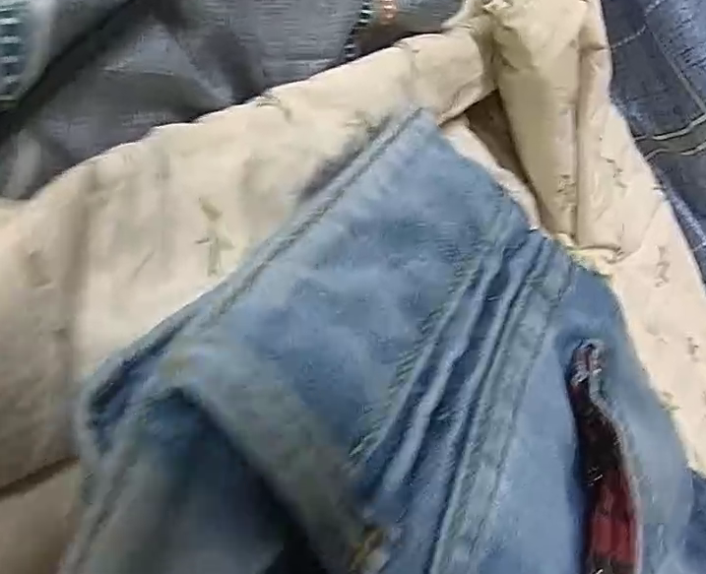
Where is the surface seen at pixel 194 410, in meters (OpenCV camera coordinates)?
(-0.024, 0.018, 0.088)

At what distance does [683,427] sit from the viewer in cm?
33.0

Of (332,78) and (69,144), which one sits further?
(332,78)

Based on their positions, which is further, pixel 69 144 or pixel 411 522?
pixel 69 144

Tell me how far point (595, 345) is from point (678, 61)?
0.870ft

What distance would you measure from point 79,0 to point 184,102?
0.048 metres

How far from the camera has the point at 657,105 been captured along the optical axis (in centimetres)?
35.6

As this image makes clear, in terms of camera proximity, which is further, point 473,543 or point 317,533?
point 473,543

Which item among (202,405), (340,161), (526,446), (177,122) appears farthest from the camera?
(340,161)

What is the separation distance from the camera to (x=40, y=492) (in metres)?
0.108

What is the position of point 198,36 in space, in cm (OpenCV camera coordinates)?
(-4.1, -7.4, 15.9)

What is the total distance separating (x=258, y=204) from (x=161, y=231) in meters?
0.035

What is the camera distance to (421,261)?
144 mm

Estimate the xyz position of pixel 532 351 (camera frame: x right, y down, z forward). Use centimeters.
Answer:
(4.6, 1.5, 15.1)

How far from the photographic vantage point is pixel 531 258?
6.68 inches

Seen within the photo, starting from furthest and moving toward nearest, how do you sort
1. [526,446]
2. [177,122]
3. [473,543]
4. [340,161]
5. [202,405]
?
[340,161]
[177,122]
[526,446]
[473,543]
[202,405]

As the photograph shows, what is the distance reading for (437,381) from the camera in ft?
0.421

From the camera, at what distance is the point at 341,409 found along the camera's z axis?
107mm

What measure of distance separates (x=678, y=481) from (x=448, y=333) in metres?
0.140

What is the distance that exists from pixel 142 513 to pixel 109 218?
7.4 centimetres

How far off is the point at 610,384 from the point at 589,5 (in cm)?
20.3

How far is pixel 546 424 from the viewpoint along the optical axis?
0.467 ft

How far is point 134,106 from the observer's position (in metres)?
0.146
